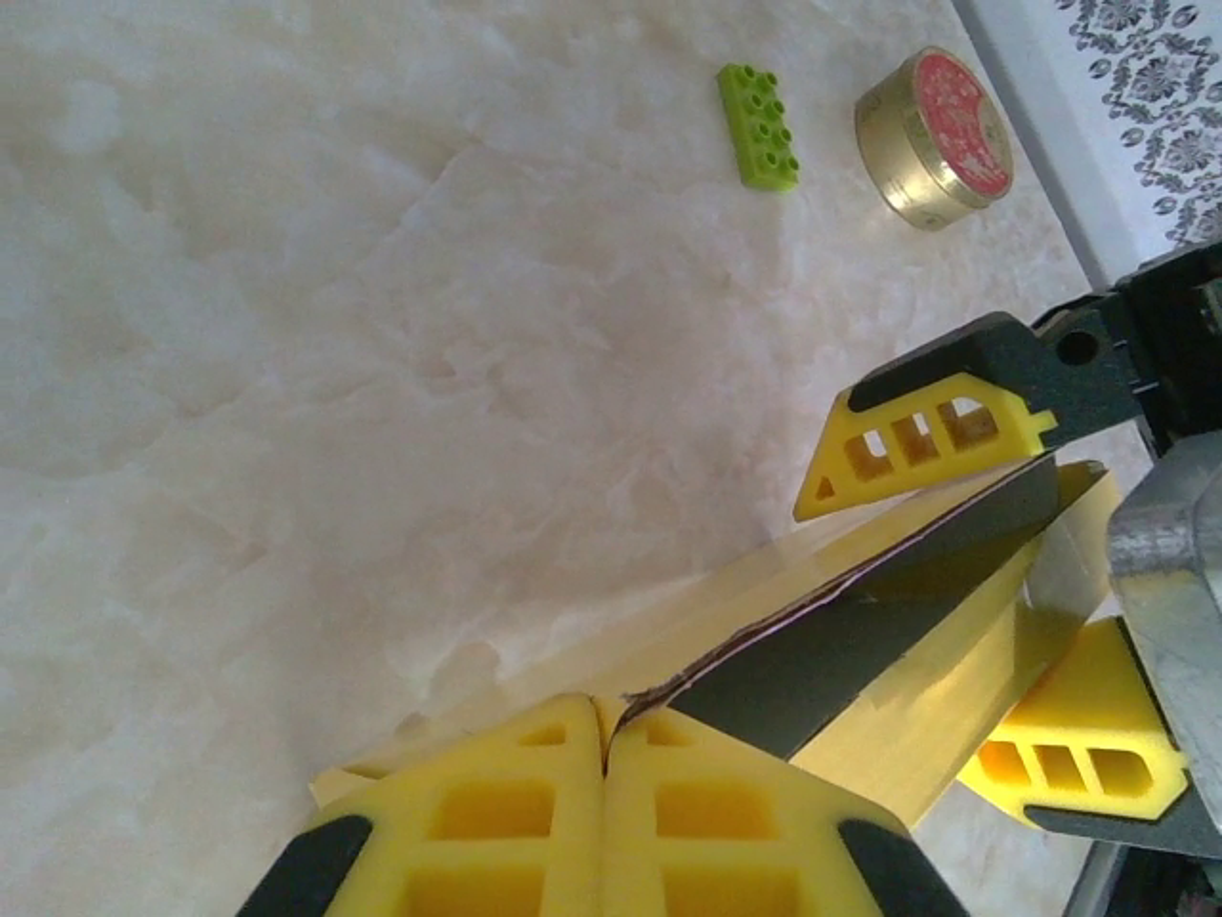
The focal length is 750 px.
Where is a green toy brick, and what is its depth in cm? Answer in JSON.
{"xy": [760, 138], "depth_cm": 37.0}
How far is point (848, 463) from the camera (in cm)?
17.3
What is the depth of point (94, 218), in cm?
21.1
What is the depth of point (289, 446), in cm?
22.6
